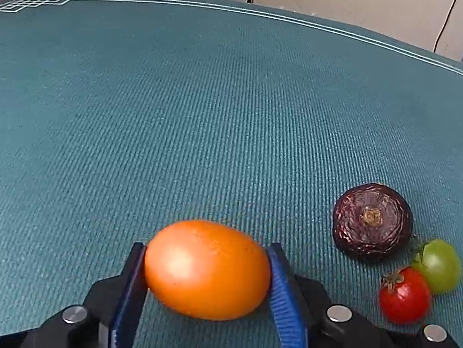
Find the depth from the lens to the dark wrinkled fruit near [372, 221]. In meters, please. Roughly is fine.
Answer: 0.14 m
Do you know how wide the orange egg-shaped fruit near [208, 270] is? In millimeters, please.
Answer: 43 mm
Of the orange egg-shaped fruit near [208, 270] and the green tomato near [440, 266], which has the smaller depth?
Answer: the orange egg-shaped fruit
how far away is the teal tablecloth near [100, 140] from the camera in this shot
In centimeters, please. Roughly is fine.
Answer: 18 cm
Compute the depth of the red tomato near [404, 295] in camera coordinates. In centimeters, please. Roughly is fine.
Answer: 12 cm
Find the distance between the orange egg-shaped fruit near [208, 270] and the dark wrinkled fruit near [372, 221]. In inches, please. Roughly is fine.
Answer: 4 in
